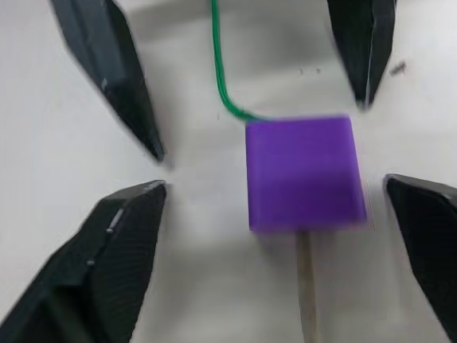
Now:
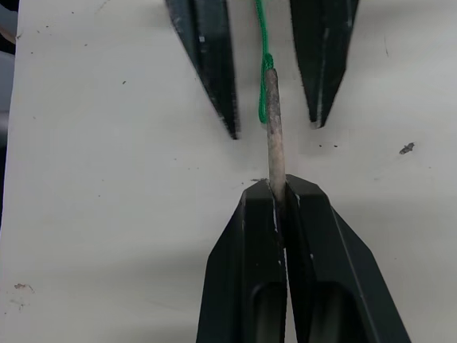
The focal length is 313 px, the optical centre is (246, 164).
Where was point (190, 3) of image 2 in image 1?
moved
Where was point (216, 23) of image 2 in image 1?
moved
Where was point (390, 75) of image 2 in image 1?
out of view
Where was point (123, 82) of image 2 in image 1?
hidden
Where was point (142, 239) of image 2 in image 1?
hidden
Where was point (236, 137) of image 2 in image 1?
moved
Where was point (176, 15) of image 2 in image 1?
moved
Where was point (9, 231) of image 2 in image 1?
out of view
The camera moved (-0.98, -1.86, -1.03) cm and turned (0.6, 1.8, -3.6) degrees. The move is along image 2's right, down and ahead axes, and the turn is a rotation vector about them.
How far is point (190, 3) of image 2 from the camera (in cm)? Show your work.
In image 1: it moved, so can't triangulate
Depth by eye: about 7.7 cm
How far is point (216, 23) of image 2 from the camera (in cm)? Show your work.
In image 1: it moved, so can't triangulate
Depth by eye: about 7.8 cm
